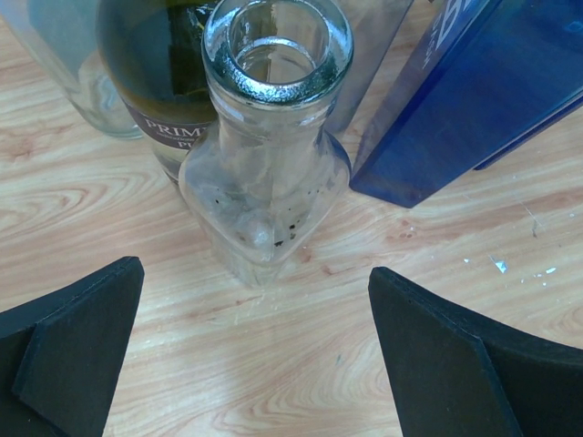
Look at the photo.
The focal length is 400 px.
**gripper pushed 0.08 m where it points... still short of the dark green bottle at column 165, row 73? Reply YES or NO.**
NO.

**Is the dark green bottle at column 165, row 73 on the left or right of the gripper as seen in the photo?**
Left.

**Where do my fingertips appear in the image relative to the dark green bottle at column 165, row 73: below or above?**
Below.

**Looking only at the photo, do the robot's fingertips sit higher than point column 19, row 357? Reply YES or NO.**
YES.

